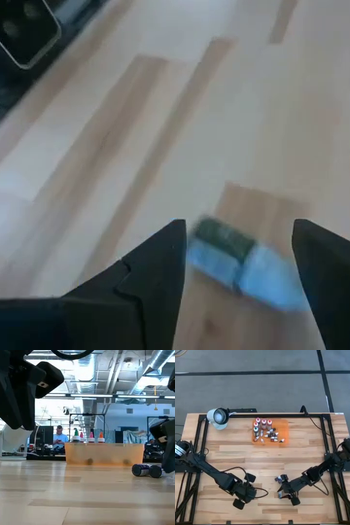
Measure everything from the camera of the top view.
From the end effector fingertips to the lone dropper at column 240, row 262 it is 1.1 centimetres.
